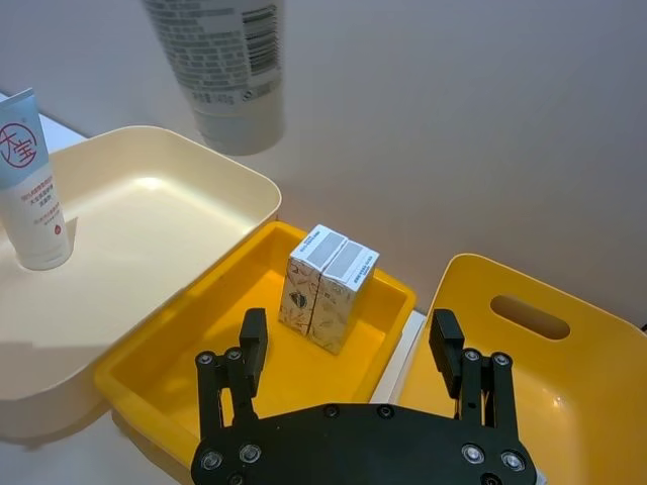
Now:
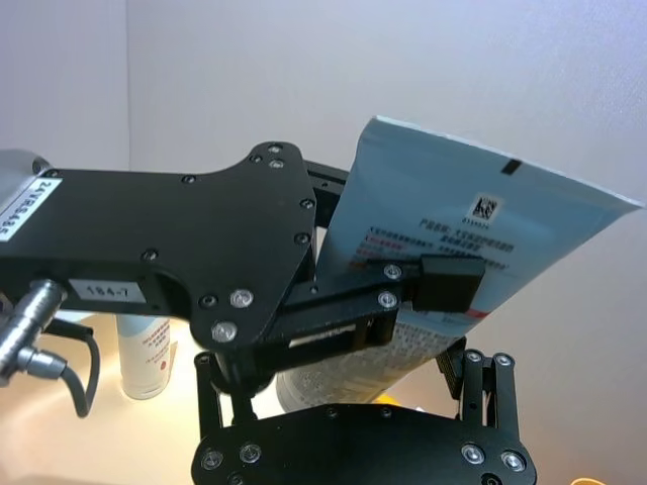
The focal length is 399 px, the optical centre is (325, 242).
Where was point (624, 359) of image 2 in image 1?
[486, 133]
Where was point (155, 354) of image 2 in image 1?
[42, 214]
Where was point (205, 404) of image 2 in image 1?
on the gripper
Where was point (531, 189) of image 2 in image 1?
moved
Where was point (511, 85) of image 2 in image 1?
out of view
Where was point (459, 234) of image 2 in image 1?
out of view
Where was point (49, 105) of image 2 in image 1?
out of view
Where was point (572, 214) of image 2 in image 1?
out of view
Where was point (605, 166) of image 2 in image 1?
out of view
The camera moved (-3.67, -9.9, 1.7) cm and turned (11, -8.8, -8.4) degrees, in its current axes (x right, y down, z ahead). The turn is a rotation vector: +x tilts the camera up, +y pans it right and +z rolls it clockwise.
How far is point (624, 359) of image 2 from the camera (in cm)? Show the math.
In image 1: (486, 133)
Lens distortion: small
Corrected for the turn = (486, 133) rotated by (-11, 8.8, 8.4) degrees = (566, 237)
Parallax in y = 237 − 359 = -122 px
Pixels from centre = 237 − 242 = -5 px
Depth = (focal length × move down − pixels from centre × move ahead) ÷ parallax = (399 × (-9.9) − (-5) × 1.7) ÷ (-122) = (-3950.1 − (-8.5)) ÷ (-122) = -3941.6 ÷ (-122) = 32.3 cm
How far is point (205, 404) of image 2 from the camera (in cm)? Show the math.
In image 1: it moves with the camera, so can't triangulate
Depth by eye ≈ 13.6 cm
